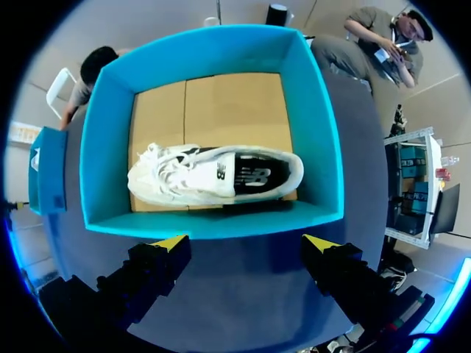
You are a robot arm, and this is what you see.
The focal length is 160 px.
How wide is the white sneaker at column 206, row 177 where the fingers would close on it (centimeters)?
7.0
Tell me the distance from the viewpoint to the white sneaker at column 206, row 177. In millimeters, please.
187
